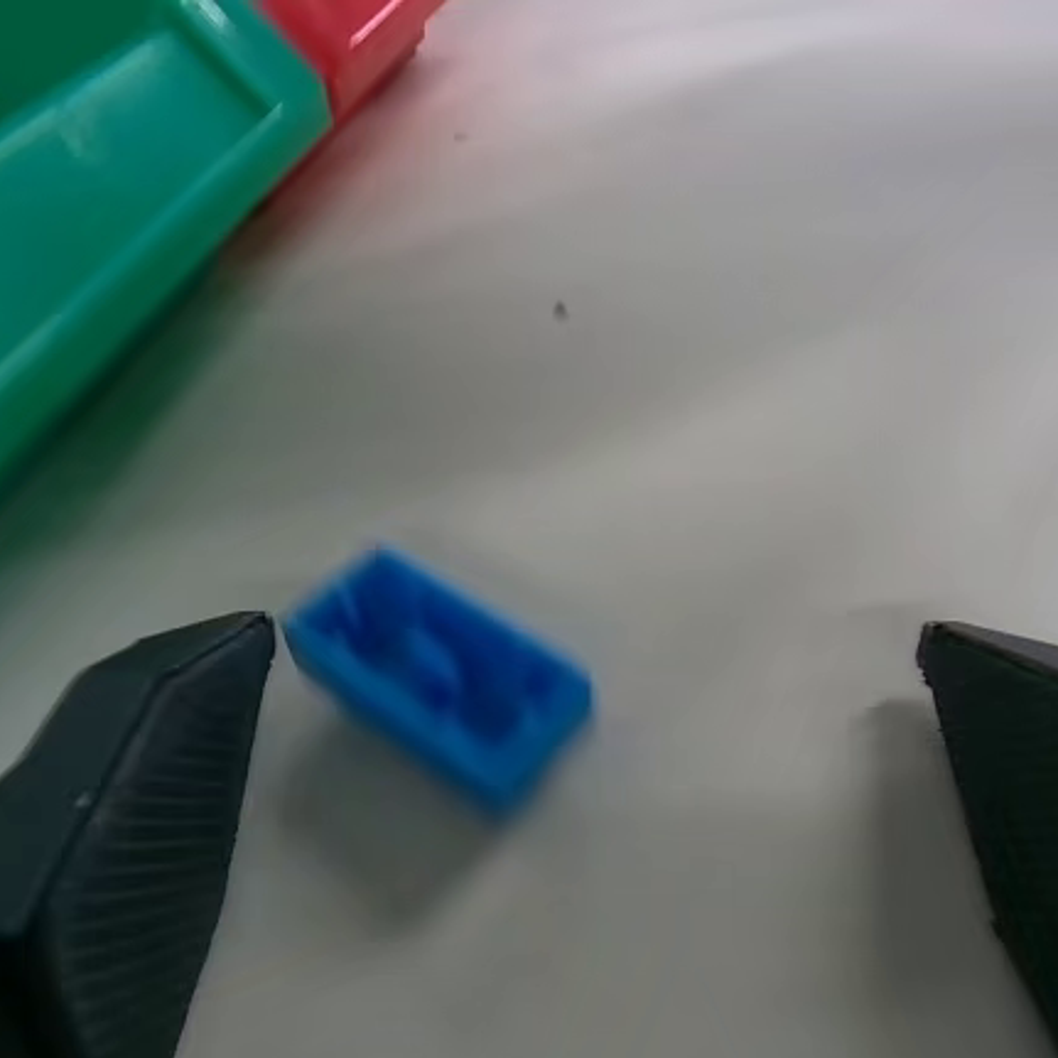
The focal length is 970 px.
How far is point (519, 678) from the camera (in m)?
0.104
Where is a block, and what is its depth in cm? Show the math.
Pixel: (440, 676)
Endpoints: (387, 738), (478, 607)
Size in pixels = √((478 − 387)² + (738 − 607)²) = 160 px
True size ≈ 1.7 cm
Depth = focal length × true size ÷ size in pixels = 970 × 1.7 ÷ 160 = 10.3 cm
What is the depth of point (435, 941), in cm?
9.5
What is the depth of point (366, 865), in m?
0.101
